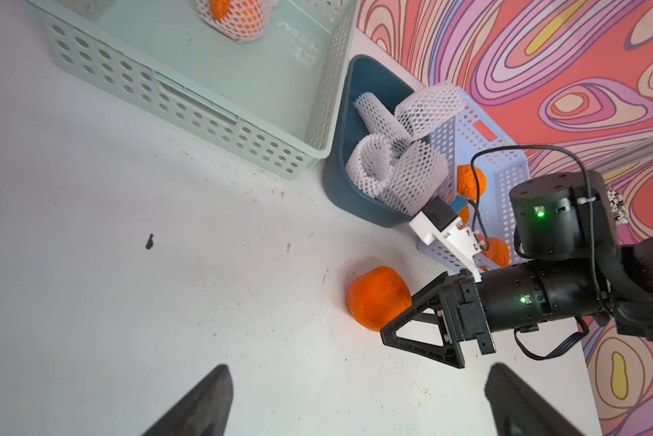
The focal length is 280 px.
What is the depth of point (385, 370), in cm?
35.1
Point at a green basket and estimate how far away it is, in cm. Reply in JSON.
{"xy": [255, 96], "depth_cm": 36.9}
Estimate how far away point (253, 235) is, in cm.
31.1
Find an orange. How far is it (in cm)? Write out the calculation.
Pixel: (379, 297)
Endpoints: (353, 316), (401, 278)
Apparent span = √((401 - 353)² + (316 - 278)²) = 61 px
Physical span ≈ 6.8 cm
Depth = focal length × physical span / apparent span = 280 × 6.8 / 61 = 31.2 cm
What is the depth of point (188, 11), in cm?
35.4
